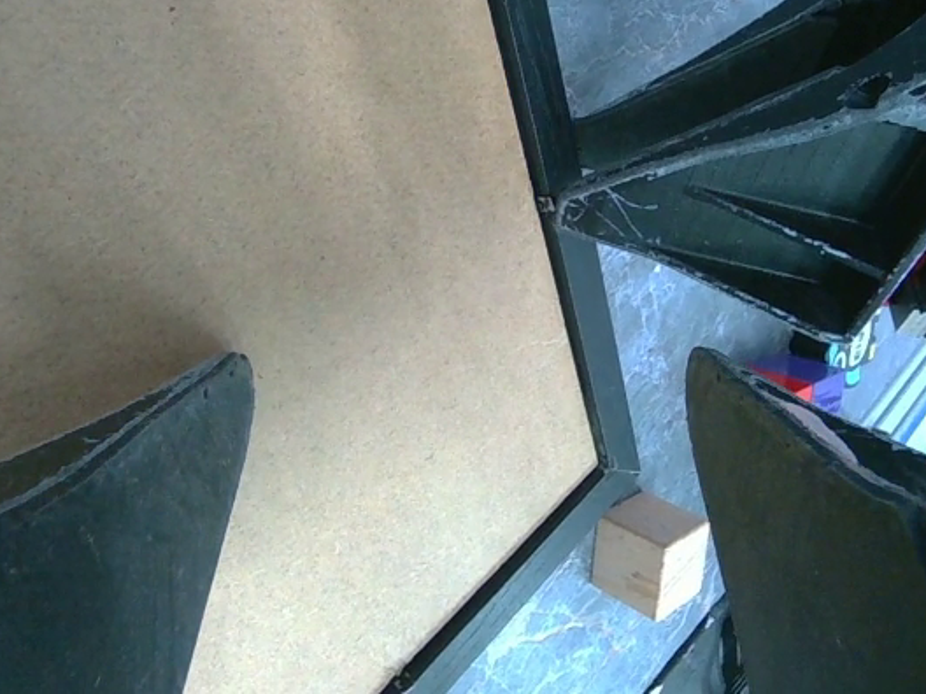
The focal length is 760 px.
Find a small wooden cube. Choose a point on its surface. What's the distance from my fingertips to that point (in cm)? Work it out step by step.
Where the fingertips would meet: at (463, 370), depth ~ 14.9 cm
Small wooden cube: at (649, 531), depth ~ 27.6 cm
Forward = object depth - fingertip depth = 27.6 - 14.9 = 12.7 cm
Right of the fingertips ~ 6.6 cm
Down from the fingertips ~ 7.5 cm
Distance = sqrt(forward**2 + right**2 + down**2) = sqrt(12.7**2 + 6.6**2 + 7.5**2) = 16.2 cm
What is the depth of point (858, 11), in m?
0.19
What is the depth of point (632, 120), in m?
0.21
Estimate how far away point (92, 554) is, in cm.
8.7
